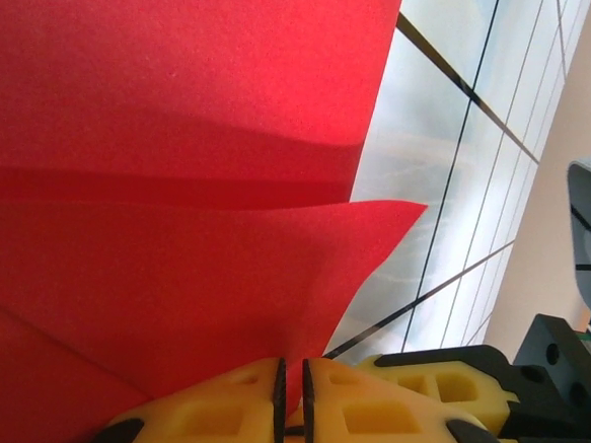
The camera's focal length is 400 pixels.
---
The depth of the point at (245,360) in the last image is 8.8 centimeters.
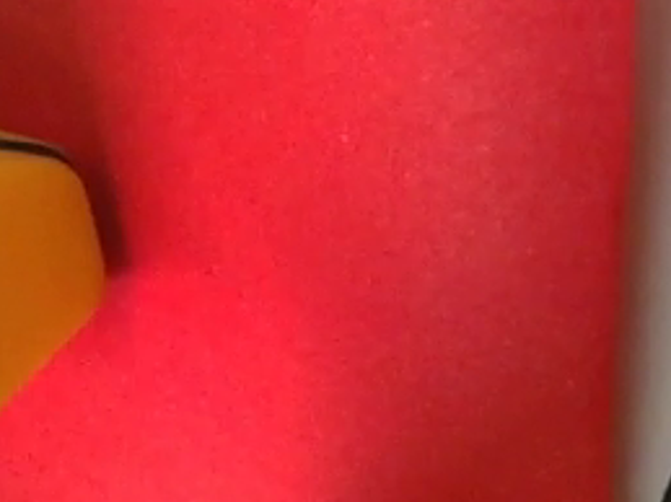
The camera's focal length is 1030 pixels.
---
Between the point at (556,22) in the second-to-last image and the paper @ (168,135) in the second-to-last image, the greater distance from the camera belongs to the point at (556,22) in the second-to-last image.
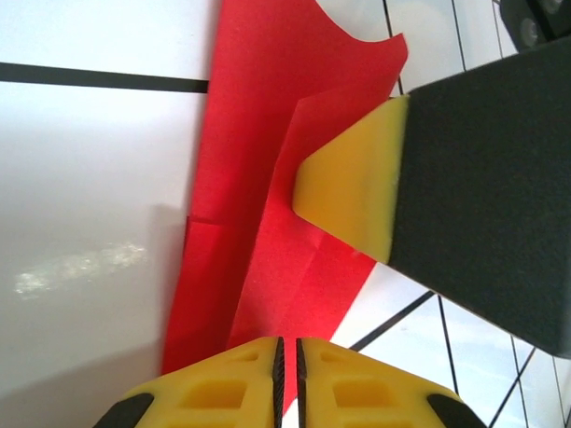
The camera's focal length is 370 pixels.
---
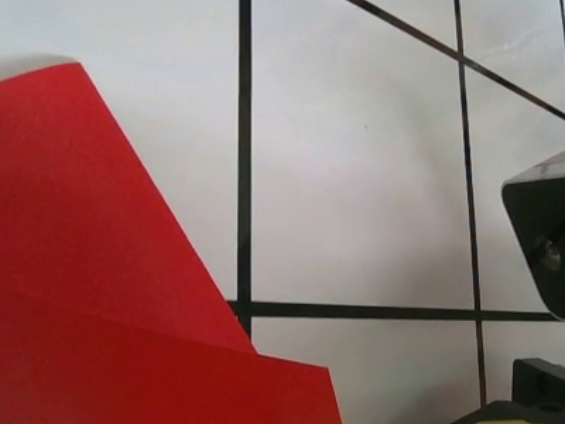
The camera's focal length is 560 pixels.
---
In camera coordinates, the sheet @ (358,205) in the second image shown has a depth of 8.4 centimeters.
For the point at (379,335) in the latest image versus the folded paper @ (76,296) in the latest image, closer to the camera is the folded paper @ (76,296) in the latest image.
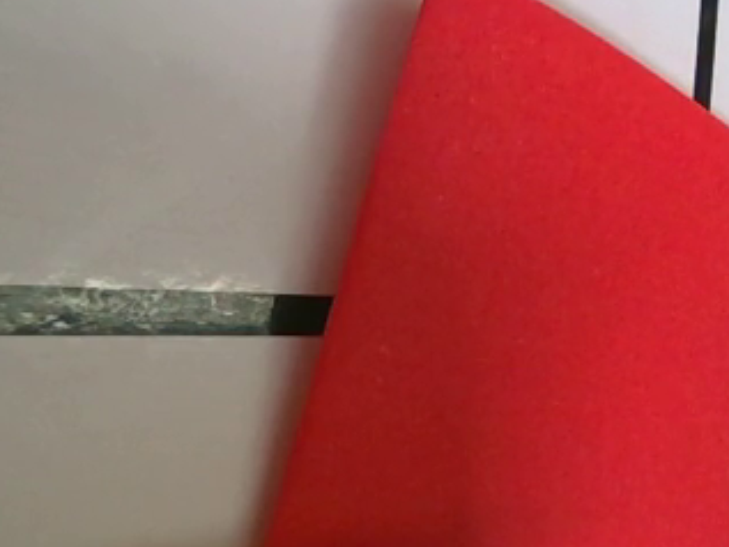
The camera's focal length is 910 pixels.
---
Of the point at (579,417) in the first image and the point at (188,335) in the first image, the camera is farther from the point at (579,417) in the first image.
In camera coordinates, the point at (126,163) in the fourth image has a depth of 12.0 centimeters.
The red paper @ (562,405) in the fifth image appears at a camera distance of 10.7 centimeters.
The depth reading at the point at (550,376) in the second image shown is 7.5 centimeters.
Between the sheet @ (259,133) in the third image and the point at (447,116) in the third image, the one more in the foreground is the point at (447,116) in the third image.
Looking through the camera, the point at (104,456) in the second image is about 10.8 centimeters away.
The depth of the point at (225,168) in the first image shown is 7.2 centimeters.
